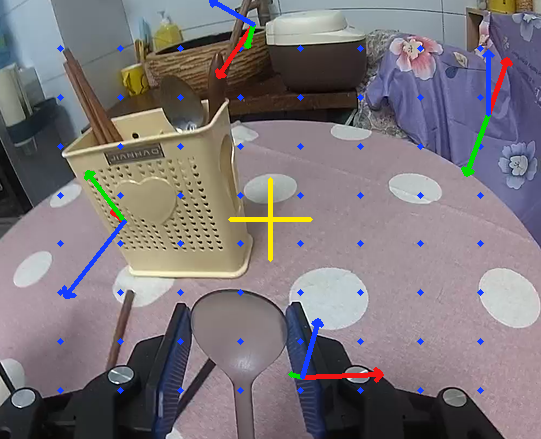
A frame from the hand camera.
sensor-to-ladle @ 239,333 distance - 0.110 m
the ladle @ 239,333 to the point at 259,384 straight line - 0.147 m
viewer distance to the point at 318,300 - 0.286 m
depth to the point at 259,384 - 0.229 m
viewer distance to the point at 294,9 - 1.010 m
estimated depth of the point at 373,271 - 0.304 m
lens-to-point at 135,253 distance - 0.322 m
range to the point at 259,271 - 0.325 m
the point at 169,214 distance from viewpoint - 0.278 m
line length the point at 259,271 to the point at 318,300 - 0.070 m
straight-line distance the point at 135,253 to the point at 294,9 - 1.065 m
